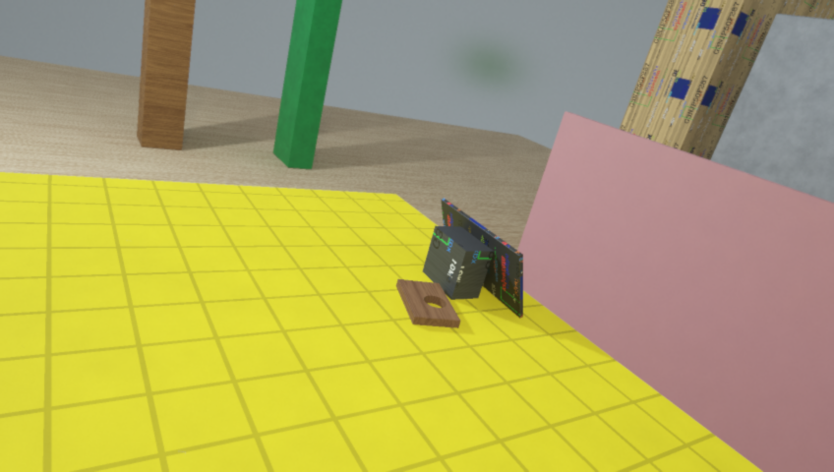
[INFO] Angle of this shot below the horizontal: 20 deg
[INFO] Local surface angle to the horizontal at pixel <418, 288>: 0 deg
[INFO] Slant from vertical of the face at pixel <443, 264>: 0 deg
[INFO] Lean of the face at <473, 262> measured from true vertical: 0 deg
